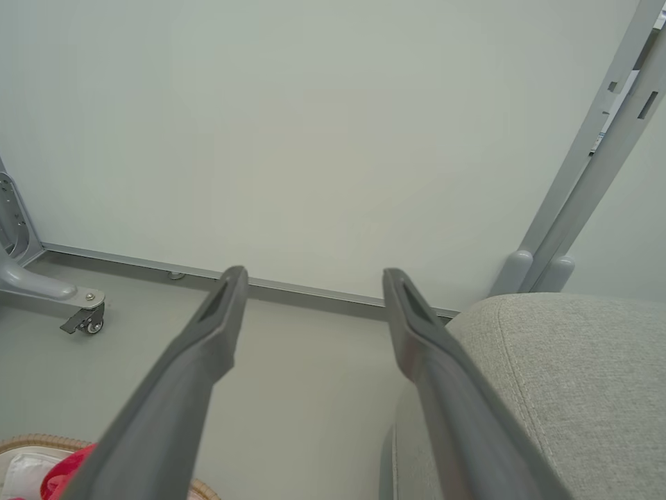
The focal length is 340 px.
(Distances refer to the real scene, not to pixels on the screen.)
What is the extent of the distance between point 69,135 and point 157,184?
0.547 feet

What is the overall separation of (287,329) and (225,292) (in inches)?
23.98

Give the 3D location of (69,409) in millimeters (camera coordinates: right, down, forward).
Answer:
(-415, 252, 490)

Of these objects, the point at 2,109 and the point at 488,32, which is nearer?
the point at 488,32

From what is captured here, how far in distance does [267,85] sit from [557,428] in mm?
488

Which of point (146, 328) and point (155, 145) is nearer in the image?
point (155, 145)

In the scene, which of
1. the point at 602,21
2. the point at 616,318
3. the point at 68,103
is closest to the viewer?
the point at 616,318

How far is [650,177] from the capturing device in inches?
19.91

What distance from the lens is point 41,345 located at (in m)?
0.569

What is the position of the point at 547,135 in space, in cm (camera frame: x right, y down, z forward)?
(29.5, -15.8, 48.9)

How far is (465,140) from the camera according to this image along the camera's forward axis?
499 mm

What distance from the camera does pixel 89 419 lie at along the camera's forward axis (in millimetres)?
483

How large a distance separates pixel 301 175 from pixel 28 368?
577mm

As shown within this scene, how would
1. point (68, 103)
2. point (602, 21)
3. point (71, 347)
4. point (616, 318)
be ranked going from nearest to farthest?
point (616, 318), point (602, 21), point (68, 103), point (71, 347)

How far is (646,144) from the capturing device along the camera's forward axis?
1.580 feet

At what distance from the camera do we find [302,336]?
672mm

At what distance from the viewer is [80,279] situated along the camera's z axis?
2.343 ft

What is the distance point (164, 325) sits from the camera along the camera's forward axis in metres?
0.646

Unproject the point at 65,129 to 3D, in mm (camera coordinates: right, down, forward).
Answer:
(-454, -205, 529)

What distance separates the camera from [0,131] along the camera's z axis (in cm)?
53.7

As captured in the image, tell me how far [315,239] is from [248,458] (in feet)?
1.176

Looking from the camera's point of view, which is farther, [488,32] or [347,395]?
[347,395]

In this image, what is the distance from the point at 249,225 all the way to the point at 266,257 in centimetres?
7.4
